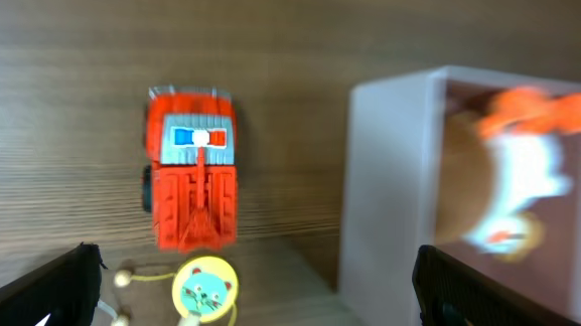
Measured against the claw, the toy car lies left.
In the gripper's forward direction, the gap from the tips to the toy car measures 10cm.
